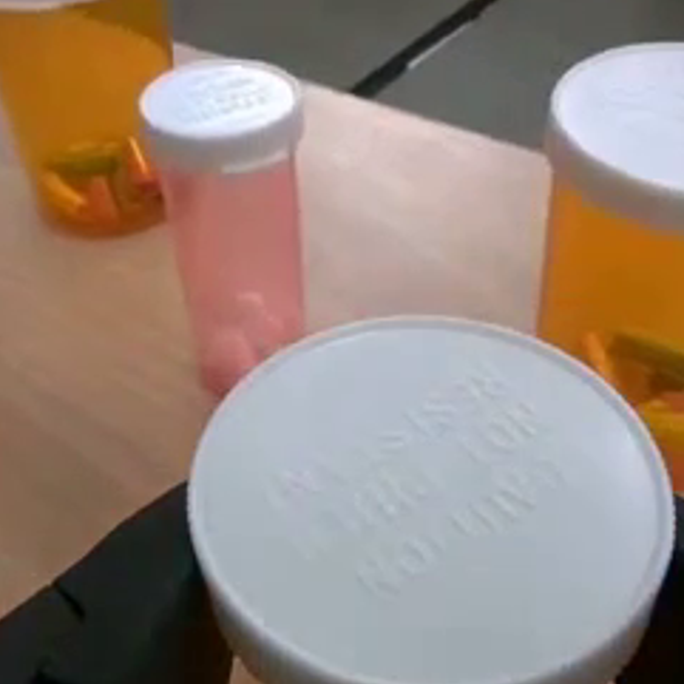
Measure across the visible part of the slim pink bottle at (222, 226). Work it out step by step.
Actual size ≈ 2.2 cm
Endpoints: (170, 227), (300, 225)
Size in pixels = √((300 − 170)² + (227 − 225)²) = 130 px
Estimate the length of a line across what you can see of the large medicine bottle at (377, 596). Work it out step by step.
Actual size ≈ 3.8 cm
Endpoints: (211, 596), (657, 596)
Size in pixels = 657 − 211 = 446 px
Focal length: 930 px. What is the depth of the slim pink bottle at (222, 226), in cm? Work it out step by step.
Distance = focal length × actual size / size in pixels = 930 × 2.2 / 130 = 15.7 cm
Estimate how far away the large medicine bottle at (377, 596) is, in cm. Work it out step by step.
Distance = focal length × actual size / size in pixels = 930 × 3.8 / 446 = 7.9 cm
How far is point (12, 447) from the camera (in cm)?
17.8
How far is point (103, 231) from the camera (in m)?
0.223
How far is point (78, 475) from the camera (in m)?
0.172
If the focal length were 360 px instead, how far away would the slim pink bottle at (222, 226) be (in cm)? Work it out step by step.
Distance = focal length × actual size / size in pixels = 360 × 2.2 / 130 = 6.1 cm
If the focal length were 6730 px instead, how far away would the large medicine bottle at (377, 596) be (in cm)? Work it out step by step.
Distance = focal length × actual size / size in pixels = 6730 × 3.8 / 446 = 57.3 cm
